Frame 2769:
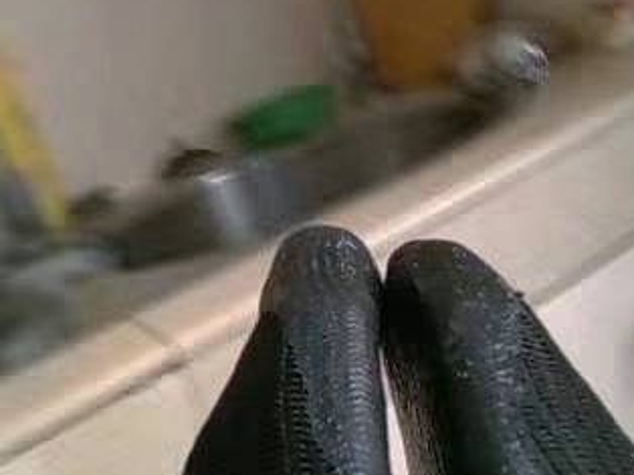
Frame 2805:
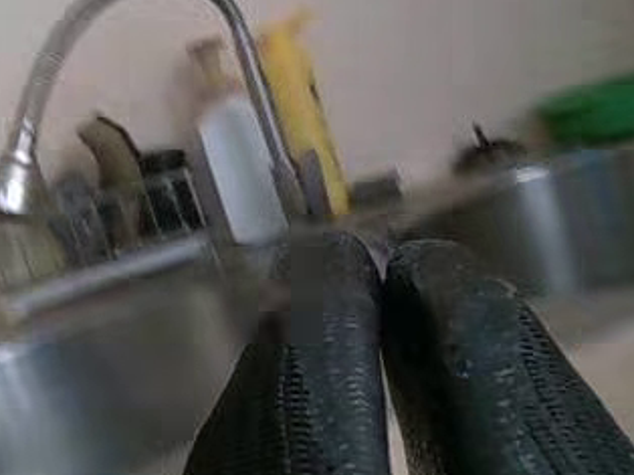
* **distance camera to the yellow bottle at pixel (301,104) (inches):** 29.7
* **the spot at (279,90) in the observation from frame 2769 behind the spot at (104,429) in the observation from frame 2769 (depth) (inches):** 25.8
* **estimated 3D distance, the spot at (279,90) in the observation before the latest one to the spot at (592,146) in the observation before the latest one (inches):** 22.9
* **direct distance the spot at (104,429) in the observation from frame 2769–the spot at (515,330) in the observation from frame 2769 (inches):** 13.2
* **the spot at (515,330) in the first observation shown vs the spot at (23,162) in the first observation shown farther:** spot at (23,162) in the first observation shown
